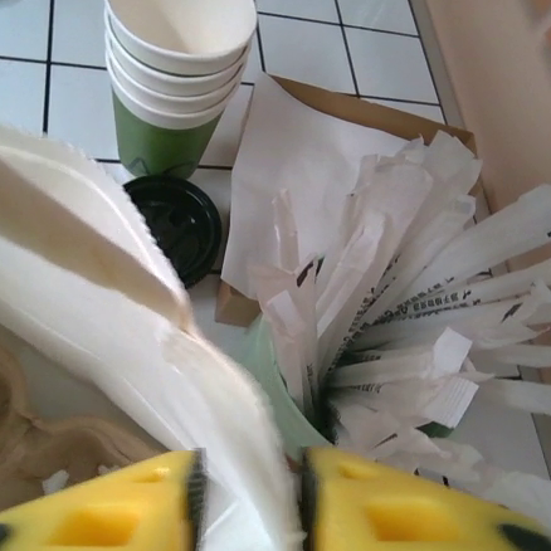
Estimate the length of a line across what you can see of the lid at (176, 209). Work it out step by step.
Actual span ≈ 8.1 cm
Edge pixels: (156, 176), (212, 266)
Span in the image = √((212 − 156)² + (266 − 176)²) = 106 px
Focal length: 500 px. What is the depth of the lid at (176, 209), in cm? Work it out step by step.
Distance from the camera = focal length × actual span ÷ span in the image = 500 × 8.1 ÷ 106 = 38.2 cm
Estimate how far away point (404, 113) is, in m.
0.436
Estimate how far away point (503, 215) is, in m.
0.214
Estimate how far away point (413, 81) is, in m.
0.540
